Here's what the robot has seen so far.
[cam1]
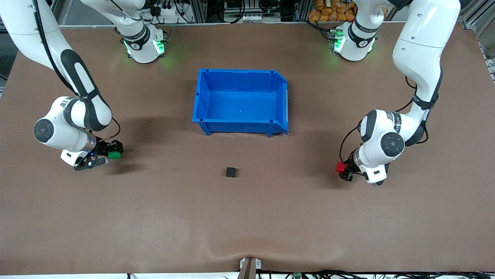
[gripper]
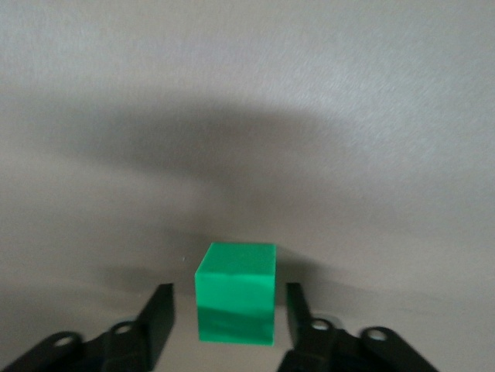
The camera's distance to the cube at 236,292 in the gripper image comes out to 5.0 inches.
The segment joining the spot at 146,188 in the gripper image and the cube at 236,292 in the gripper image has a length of 2.7 inches.
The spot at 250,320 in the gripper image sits 5.0 inches from the camera.
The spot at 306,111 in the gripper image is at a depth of 5.2 inches.
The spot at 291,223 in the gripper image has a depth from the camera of 5.7 inches.
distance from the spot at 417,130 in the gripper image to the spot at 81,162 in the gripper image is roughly 6.3 inches
